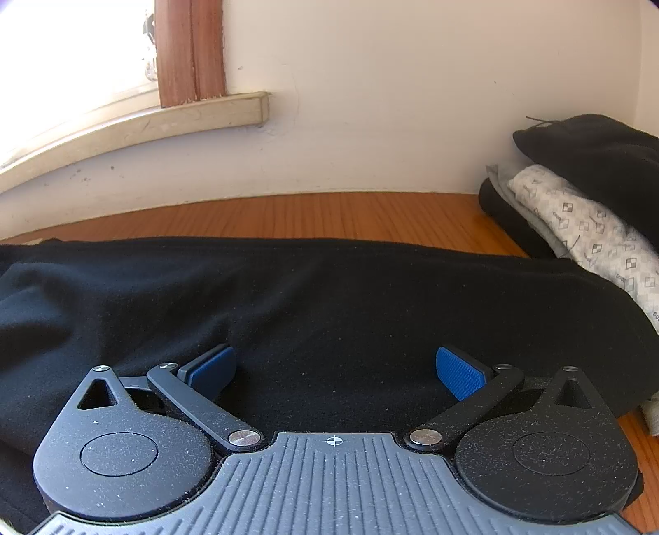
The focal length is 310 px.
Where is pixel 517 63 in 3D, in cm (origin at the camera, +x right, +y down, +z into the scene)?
(20.7, -24.2, 23.9)

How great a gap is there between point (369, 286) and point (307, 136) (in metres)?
0.18

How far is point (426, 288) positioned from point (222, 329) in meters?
0.13

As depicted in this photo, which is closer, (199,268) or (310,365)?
(310,365)

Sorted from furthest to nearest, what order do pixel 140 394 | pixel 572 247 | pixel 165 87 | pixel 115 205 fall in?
pixel 115 205 > pixel 165 87 > pixel 572 247 > pixel 140 394

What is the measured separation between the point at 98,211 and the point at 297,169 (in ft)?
0.86

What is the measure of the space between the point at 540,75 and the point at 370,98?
0.720 feet

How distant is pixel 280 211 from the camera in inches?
11.54

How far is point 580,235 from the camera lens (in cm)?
18.4

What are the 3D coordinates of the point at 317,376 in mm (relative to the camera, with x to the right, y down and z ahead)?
(-8, 47, 143)

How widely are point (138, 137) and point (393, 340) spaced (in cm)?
28.4

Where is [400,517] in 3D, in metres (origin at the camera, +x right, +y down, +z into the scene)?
(0.010, 0.036, 0.035)

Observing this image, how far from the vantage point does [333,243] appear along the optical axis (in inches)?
8.77

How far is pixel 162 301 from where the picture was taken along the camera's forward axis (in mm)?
177

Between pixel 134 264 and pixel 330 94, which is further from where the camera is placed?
pixel 330 94

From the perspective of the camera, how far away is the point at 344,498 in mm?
39

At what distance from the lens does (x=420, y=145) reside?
0.30m

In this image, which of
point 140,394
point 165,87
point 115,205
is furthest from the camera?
point 115,205

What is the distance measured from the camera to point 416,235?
0.26 metres

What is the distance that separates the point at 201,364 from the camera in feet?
0.32

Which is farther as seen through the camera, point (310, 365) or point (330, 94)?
point (330, 94)

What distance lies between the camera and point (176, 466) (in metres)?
0.04

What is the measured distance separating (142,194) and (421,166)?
0.32m
